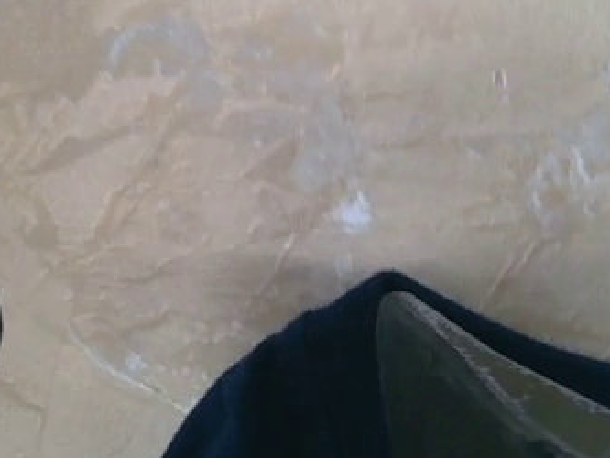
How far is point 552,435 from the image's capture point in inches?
3.37

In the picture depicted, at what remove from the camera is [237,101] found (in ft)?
0.630

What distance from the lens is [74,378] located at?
0.203m

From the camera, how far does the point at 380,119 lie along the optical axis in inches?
6.96

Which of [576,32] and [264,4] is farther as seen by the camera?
[264,4]

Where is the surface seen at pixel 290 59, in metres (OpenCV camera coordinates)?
(-0.004, -0.041, 0.187)

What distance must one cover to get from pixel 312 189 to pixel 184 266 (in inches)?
1.49

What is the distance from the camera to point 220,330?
188 millimetres

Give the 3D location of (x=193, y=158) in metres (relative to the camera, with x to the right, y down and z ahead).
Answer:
(-0.028, -0.018, 0.195)

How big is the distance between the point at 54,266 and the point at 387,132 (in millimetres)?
97

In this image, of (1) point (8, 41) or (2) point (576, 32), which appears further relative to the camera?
(1) point (8, 41)

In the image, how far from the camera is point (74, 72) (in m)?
0.213

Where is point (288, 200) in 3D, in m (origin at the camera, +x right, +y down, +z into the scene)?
(-0.004, -0.007, 0.184)

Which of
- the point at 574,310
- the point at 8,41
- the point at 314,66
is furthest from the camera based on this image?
the point at 8,41

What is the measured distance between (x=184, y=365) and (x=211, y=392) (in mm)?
12

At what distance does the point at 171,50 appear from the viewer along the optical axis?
0.201 meters

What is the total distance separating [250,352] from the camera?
0.181 m

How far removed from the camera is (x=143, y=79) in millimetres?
204

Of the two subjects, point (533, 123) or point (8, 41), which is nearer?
point (533, 123)

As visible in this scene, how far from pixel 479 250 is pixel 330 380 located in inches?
1.63

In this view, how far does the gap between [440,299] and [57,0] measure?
0.137m

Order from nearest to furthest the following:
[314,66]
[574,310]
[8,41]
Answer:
[574,310] → [314,66] → [8,41]

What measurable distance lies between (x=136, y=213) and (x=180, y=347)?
0.036 meters
